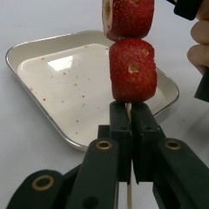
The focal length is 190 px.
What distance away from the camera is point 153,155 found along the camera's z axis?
0.246 feet

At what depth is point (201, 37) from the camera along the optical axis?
0.145 metres

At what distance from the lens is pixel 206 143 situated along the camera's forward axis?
0.644ft

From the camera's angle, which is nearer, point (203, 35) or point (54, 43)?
point (203, 35)

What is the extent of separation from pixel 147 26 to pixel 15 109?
13.4 cm

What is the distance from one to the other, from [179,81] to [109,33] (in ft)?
0.639

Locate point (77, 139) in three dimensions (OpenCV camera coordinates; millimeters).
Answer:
(-22, 29, 161)

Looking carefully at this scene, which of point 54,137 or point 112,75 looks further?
point 54,137

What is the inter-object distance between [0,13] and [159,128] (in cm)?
29.6

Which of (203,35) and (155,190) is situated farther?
(203,35)

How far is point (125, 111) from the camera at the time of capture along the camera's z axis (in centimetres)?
9.3

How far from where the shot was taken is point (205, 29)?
142mm

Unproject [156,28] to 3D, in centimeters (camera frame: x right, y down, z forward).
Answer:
(10.4, -15.2, 37.6)

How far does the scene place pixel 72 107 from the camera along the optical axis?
0.183 metres

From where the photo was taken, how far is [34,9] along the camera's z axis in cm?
30.4

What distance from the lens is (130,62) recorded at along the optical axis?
0.089m

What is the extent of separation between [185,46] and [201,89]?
23.4cm
